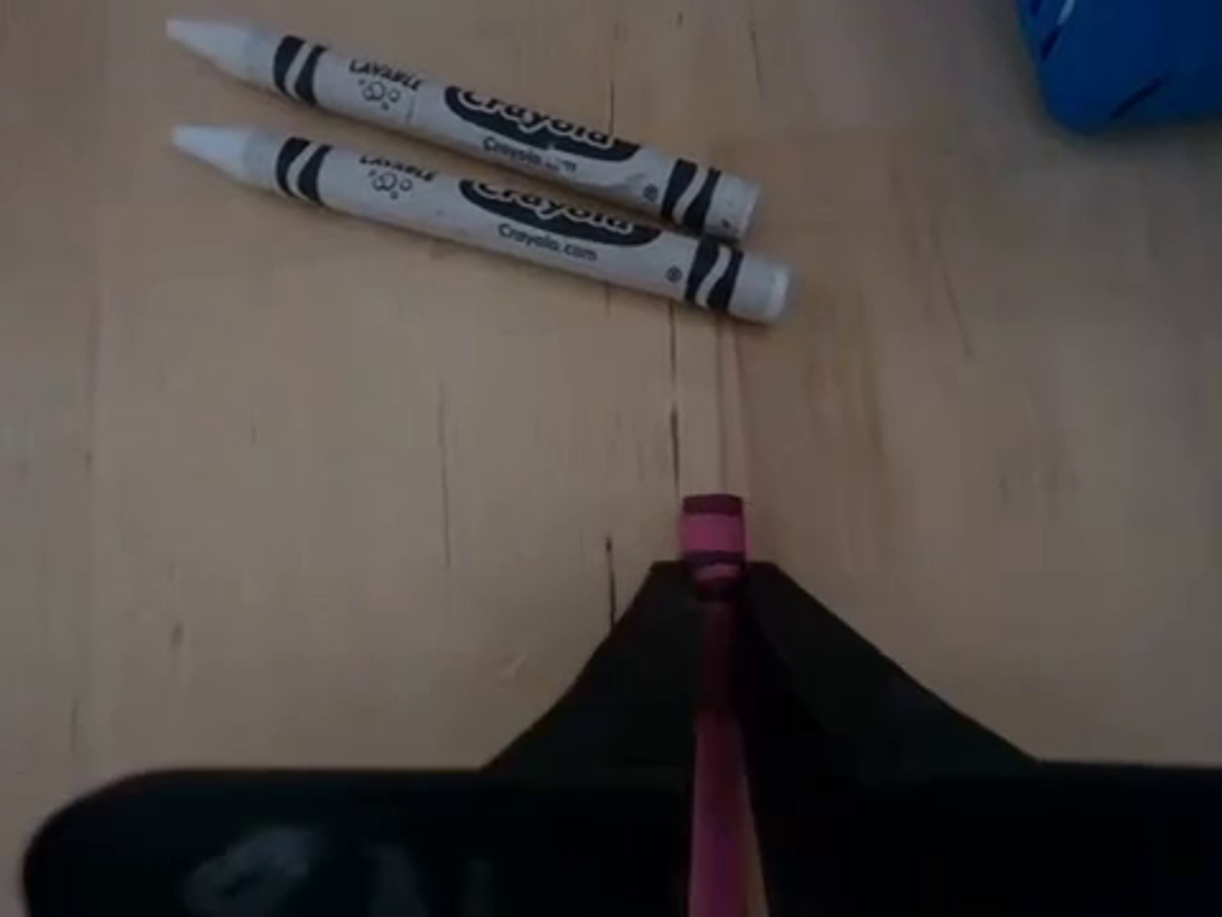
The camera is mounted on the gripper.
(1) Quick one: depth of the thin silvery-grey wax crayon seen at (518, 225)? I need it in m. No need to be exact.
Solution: 0.09 meters.
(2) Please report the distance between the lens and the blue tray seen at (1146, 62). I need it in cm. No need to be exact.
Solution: 10 centimeters.
